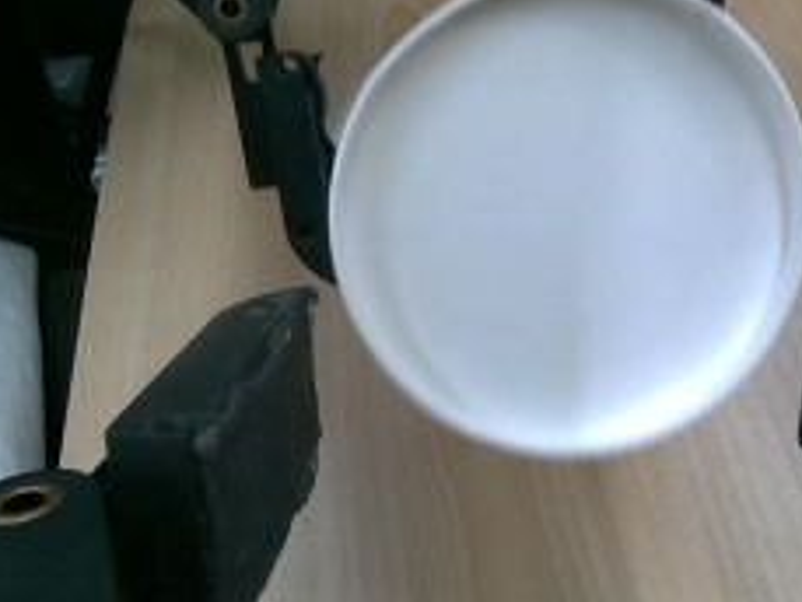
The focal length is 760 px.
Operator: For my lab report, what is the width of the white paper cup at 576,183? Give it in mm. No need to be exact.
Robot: 77 mm.
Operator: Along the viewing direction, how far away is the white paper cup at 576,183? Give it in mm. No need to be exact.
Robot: 122 mm.
